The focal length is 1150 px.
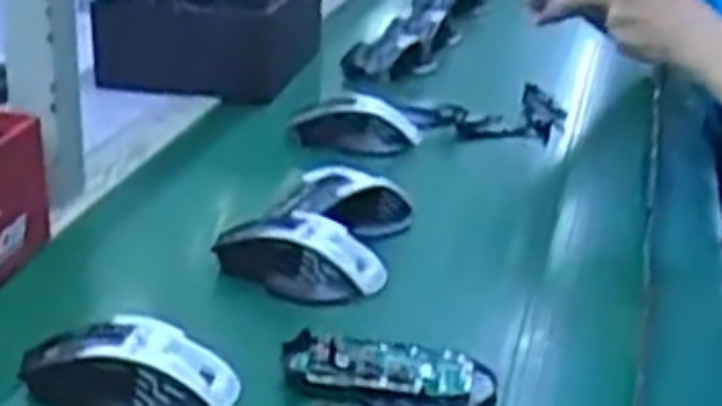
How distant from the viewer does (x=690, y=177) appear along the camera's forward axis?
0.960 meters

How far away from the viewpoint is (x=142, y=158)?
3.137ft

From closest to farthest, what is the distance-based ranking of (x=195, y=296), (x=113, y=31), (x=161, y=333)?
(x=161, y=333)
(x=195, y=296)
(x=113, y=31)

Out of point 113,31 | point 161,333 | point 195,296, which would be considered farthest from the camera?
point 113,31

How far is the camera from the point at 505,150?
3.418 ft

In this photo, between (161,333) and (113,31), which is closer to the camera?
(161,333)

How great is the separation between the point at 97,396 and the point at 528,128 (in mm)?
595

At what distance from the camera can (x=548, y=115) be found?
3.595 ft

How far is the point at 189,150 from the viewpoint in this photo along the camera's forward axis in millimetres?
1004

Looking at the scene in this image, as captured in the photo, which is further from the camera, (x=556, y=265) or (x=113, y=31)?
(x=113, y=31)

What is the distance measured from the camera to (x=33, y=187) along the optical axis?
0.765 metres

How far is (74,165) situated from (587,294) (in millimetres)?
414

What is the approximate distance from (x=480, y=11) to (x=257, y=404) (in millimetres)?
983

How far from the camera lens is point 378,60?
1.220m

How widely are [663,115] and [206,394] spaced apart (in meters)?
0.735

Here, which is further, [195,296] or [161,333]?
[195,296]

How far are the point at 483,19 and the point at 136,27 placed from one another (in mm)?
537

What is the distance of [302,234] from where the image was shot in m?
0.735

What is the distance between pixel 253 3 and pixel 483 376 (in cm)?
69.4

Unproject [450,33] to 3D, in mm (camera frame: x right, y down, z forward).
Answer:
(100, -191, 1322)

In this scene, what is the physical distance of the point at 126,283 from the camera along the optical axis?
0.891m

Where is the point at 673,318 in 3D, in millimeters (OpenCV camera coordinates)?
(202, 75, 752)

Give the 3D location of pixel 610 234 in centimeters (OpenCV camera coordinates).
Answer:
(19.8, 2.6, 92.8)
